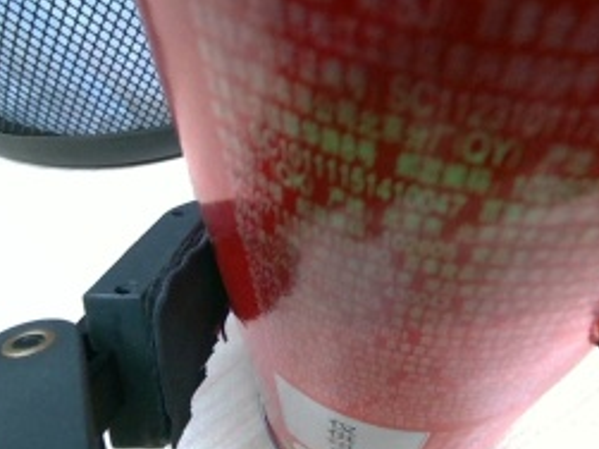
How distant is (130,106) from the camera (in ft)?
0.616

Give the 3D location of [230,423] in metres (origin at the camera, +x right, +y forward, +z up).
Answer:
(-0.019, 0.152, -0.056)

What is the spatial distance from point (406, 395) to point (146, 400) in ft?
0.119

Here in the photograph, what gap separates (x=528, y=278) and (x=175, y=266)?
52 millimetres

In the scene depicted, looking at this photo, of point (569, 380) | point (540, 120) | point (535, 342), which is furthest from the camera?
point (569, 380)

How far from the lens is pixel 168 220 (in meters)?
0.091

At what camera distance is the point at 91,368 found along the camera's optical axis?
7.0 centimetres

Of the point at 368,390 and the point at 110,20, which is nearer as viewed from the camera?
the point at 368,390

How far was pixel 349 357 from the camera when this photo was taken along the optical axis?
0.061m

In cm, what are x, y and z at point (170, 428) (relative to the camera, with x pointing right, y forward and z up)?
(-1.8, 7.7, -2.9)

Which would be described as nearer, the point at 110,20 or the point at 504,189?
the point at 504,189

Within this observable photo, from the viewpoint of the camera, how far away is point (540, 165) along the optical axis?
0.035m

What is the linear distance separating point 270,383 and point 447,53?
0.065m

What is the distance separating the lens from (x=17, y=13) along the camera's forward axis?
0.506ft

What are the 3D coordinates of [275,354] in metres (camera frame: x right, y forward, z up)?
(-0.003, 0.073, -0.018)

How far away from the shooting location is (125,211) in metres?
0.199

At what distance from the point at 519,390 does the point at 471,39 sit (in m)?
0.053

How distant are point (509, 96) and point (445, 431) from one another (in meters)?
0.057

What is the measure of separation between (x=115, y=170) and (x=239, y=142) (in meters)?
0.179

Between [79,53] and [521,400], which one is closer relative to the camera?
[521,400]

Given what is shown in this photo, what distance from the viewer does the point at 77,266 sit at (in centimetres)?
18.7

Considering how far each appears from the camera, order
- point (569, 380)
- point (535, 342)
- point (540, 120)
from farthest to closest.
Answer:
point (569, 380) → point (535, 342) → point (540, 120)

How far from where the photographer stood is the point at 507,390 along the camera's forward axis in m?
0.065
